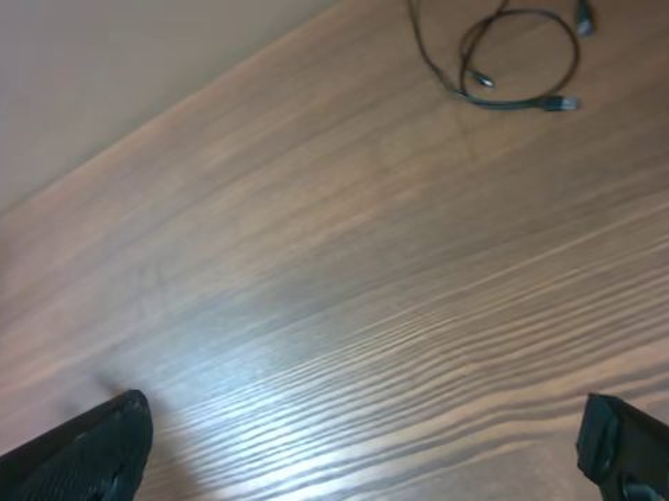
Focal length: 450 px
**The pale wall located at 70,70 to the surface at 586,91, how far?**
Roughly 0.711 m in a straight line.

**the depth at the surface at 335,366?**
Roughly 0.467 m.

**How far into the scene is the pale wall located at 70,70, counting from the camera?**
Estimated at 0.705 m.

